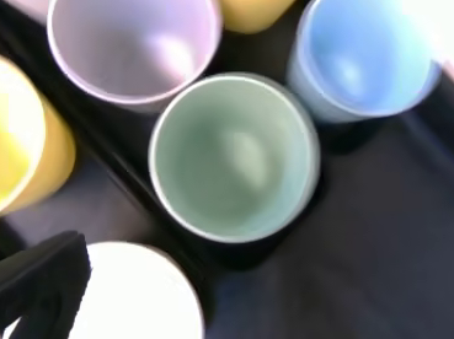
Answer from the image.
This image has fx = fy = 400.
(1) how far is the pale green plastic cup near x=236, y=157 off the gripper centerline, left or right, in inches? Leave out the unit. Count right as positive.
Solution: -1.3
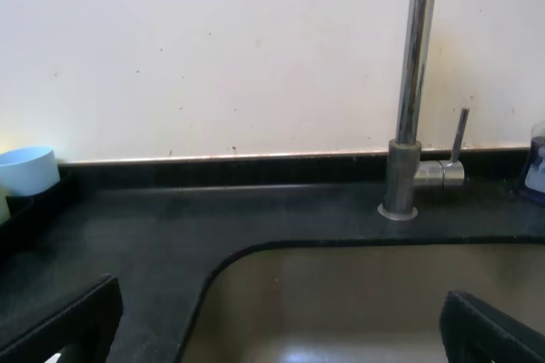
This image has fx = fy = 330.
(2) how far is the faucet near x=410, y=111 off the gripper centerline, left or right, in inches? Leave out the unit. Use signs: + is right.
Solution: 5.4
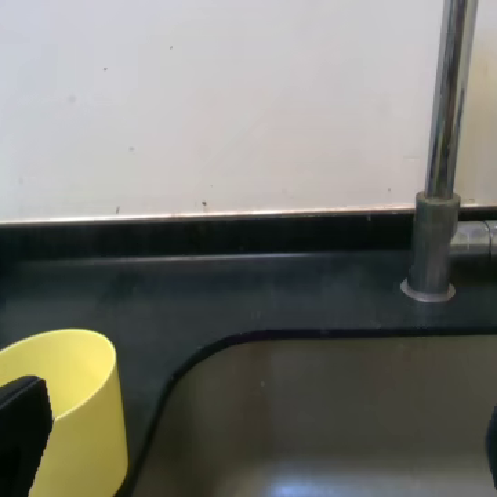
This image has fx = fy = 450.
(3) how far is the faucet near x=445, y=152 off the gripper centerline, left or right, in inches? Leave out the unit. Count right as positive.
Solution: 5.4
